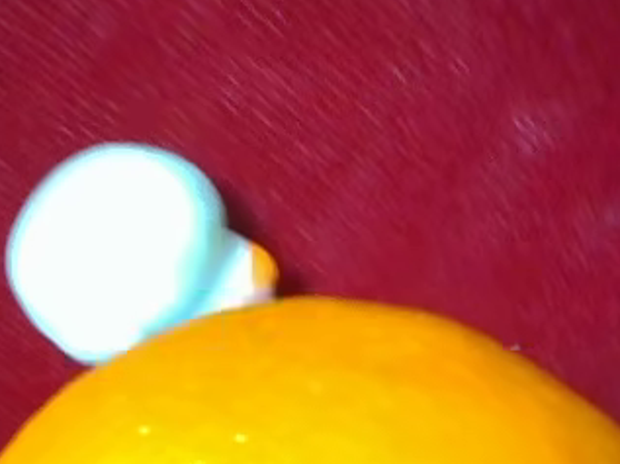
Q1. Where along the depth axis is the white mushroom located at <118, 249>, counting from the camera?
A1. 22.6 cm

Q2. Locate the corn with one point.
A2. I don't see any corn in this image.

